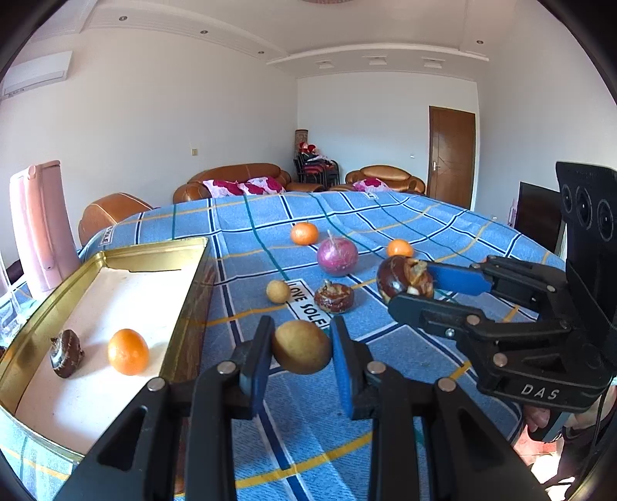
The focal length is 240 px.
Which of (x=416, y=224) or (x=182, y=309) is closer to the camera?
(x=182, y=309)

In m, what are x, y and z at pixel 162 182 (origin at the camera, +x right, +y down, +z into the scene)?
(-1.606, -0.930, 2.258)

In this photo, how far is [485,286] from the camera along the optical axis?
0.121 metres

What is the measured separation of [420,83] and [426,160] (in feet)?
5.062

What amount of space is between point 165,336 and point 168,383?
147 mm

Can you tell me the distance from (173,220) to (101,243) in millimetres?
169

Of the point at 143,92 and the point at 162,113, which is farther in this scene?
the point at 162,113

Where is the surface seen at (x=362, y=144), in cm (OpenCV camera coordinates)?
(112.6, -221.5, 389.4)

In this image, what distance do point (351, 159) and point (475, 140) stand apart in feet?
8.080

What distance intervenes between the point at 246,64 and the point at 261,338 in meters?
4.214

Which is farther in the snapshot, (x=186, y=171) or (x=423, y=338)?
(x=186, y=171)

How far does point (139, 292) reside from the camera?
25.0cm

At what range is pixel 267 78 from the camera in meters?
3.171

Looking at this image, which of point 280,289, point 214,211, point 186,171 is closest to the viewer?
point 280,289

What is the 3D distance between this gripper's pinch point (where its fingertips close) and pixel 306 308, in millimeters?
111

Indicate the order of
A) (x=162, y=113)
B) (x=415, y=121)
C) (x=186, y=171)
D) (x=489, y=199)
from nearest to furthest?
(x=162, y=113) → (x=186, y=171) → (x=489, y=199) → (x=415, y=121)

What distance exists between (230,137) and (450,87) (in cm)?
397.3

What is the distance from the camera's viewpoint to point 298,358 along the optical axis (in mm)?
98

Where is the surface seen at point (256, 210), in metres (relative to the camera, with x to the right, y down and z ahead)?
(-0.093, -0.109, 0.465)

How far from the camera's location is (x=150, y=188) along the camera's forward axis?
2141 mm

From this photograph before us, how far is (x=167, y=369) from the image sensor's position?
0.352 feet

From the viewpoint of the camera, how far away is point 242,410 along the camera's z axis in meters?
0.066

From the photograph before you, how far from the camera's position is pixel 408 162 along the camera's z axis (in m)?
3.657

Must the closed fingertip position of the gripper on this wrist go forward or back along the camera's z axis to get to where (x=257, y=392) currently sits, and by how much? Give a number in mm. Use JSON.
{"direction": "back", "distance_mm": 58}

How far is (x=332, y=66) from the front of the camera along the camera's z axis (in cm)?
317.0

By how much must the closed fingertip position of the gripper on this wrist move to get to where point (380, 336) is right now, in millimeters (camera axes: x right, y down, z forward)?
(71, 31, 68)

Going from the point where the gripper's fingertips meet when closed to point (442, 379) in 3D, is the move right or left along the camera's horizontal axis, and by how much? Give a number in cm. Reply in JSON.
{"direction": "right", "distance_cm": 5.0}
